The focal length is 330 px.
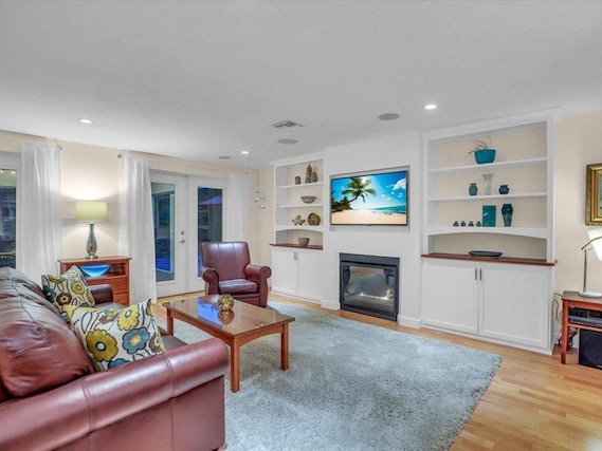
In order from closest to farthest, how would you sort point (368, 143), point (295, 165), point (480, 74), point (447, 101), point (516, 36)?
point (516, 36), point (480, 74), point (447, 101), point (368, 143), point (295, 165)

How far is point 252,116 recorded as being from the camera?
336 cm

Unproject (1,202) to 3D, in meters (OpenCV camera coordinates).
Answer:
(-3.59, -0.28, 4.03)

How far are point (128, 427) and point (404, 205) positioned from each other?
351 centimetres

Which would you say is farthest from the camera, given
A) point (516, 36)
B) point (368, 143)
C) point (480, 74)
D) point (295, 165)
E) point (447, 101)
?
point (295, 165)

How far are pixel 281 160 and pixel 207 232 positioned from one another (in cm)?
191

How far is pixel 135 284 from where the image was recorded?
4946 millimetres

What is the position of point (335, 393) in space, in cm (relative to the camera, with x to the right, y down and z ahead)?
(25, 120, 239)

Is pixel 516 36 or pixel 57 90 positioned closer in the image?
pixel 516 36

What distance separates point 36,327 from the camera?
4.23 feet

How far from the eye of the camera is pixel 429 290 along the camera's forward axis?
3.88 m

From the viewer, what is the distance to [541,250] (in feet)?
11.3

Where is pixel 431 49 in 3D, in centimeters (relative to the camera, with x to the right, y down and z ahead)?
(80, -108, 204)

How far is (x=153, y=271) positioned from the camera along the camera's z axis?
5.11m

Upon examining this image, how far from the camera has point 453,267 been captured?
3691mm

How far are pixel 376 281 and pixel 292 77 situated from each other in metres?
2.85

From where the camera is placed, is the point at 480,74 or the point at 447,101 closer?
the point at 480,74

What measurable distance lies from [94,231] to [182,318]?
2603 millimetres

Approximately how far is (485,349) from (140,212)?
15.5 ft

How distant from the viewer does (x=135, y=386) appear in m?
1.39

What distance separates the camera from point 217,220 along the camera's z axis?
20.4ft

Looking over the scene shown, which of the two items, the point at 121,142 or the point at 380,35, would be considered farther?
the point at 121,142

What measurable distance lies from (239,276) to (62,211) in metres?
2.43
